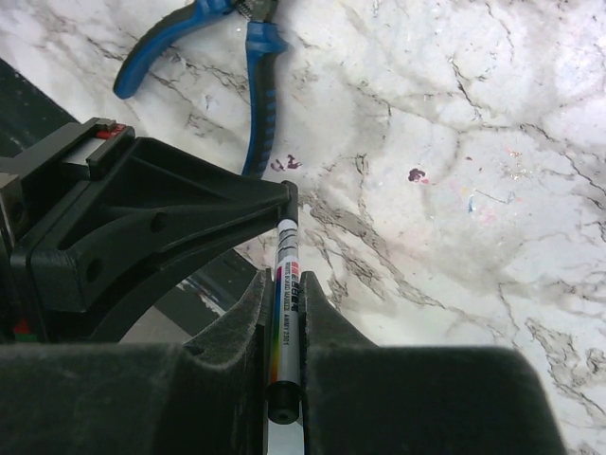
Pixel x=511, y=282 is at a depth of 23.1 cm.
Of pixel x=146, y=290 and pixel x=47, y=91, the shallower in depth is pixel x=146, y=290.
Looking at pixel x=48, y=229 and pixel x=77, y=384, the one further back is pixel x=48, y=229.
